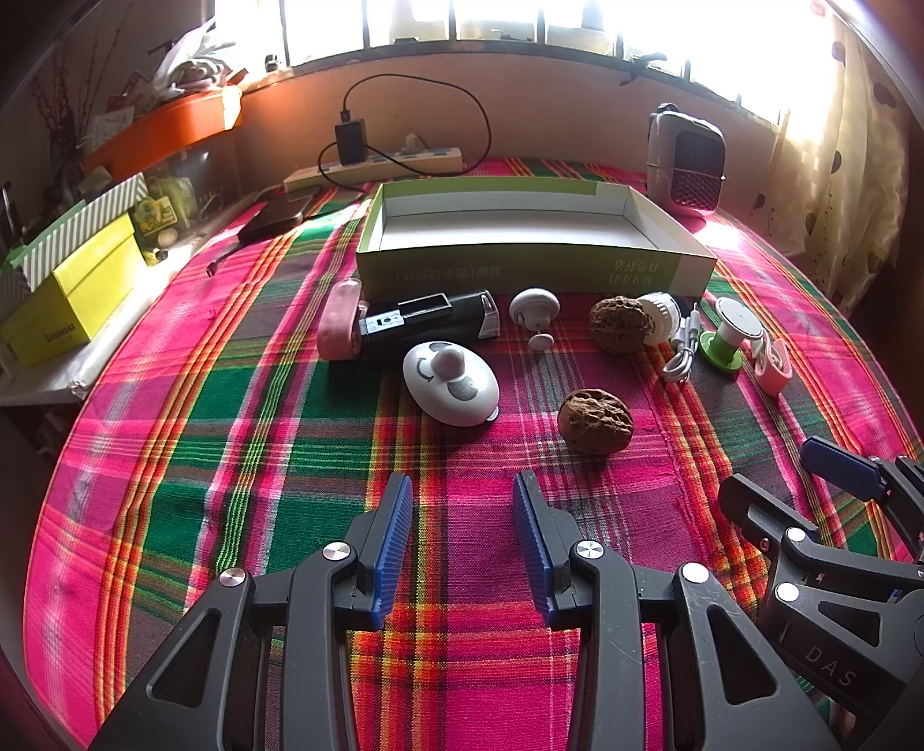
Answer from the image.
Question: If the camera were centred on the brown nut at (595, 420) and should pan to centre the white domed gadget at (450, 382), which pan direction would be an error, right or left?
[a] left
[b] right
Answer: b

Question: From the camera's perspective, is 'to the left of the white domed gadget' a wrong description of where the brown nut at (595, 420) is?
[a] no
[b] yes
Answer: b

